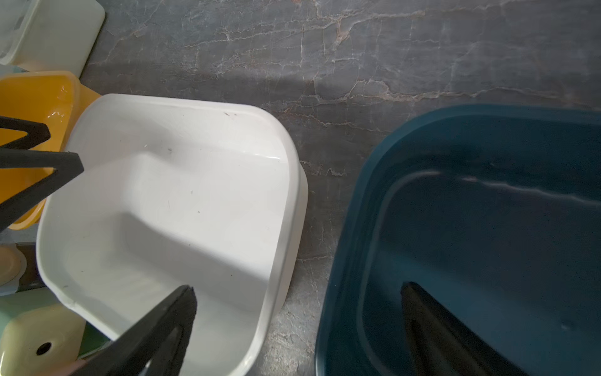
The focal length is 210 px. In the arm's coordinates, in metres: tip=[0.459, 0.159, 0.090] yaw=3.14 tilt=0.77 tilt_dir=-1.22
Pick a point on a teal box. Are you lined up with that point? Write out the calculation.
Teal box: at (487, 227)
Spot straight below the gripper: (327, 276)
Error right in the picture ≈ 0.106 m
Error up in the picture ≈ 0.033 m
Picture right, in the arm's axes = (cos(yaw), sin(yaw)) = (cos(3.14), sin(3.14)) = (-1.000, 0.002)
Picture up, in the arm's axes = (-sin(yaw), cos(yaw)) = (-0.002, -1.000)
Move = error right × picture right + error up × picture up = 0.106 × (-1.000, 0.002) + 0.033 × (-0.002, -1.000) = (-0.106, -0.033) m
Target = tip + move = (0.459, 0.159) + (-0.106, -0.033) = (0.353, 0.126) m
Length of the move = √((-0.106)² + (-0.033)²) = 0.111 m
Lined up (within 0.02 m)? 0.111 ≥ 0.02, so no
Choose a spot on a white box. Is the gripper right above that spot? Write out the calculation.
White box: at (293, 182)
Spot straight below the gripper: (327, 276)
Error right in the picture ≈ -0.006 m
Error up in the picture ≈ 0.055 m
Picture right, in the arm's axes = (cos(yaw), sin(yaw)) = (cos(3.14), sin(3.14)) = (-1.000, 0.002)
Picture up, in the arm's axes = (-sin(yaw), cos(yaw)) = (-0.002, -1.000)
Move = error right × picture right + error up × picture up = -0.006 × (-1.000, 0.002) + 0.055 × (-0.002, -1.000) = (0.006, -0.055) m
Target = tip + move = (0.459, 0.159) + (0.006, -0.055) = (0.465, 0.104) m
Length of the move = √(0.006² + (-0.055)²) = 0.055 m
Lined up (within 0.02 m)? 0.055 ≥ 0.02, so no
